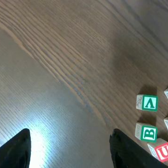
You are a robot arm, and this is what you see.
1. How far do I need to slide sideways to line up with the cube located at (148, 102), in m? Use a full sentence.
The left/right displacement of the cube located at (148, 102) relative to the tool tip is 0.155 metres right.
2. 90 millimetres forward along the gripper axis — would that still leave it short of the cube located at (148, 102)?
yes
